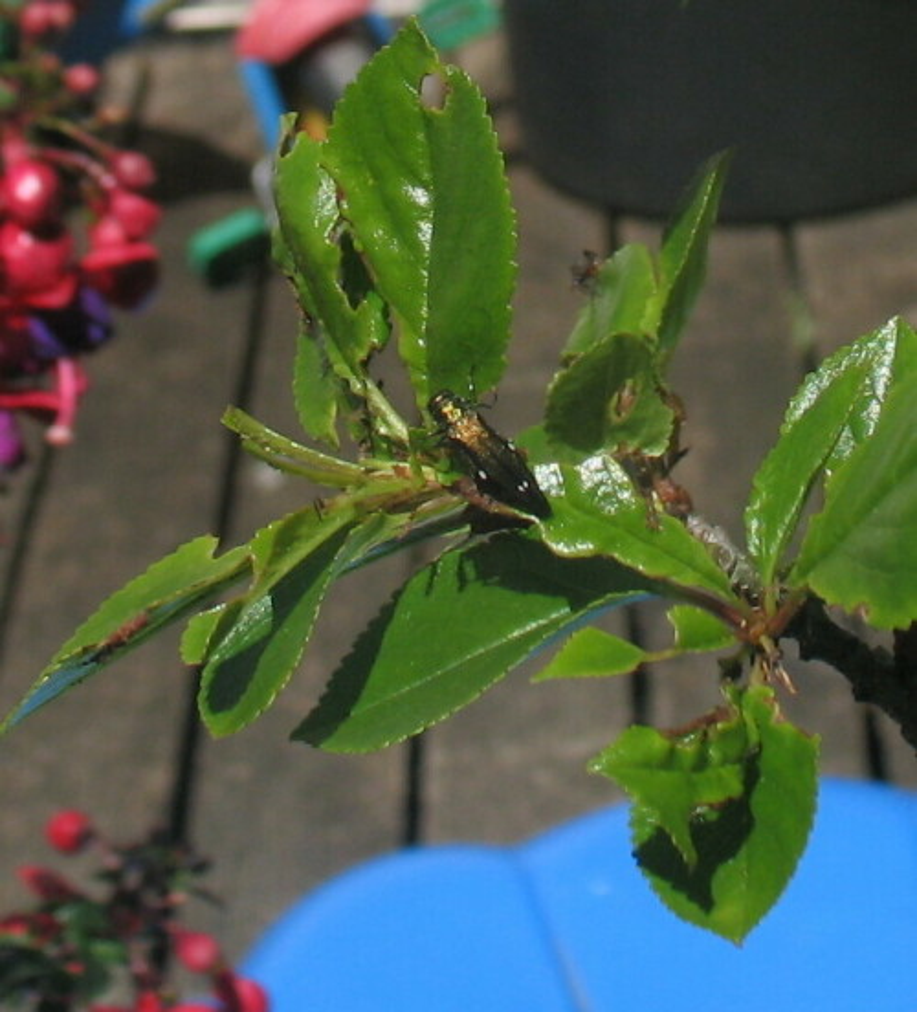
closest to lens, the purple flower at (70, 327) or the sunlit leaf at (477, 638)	the sunlit leaf
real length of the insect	1.4 centimeters
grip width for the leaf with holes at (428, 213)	1.4 centimeters
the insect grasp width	0.5 centimeters
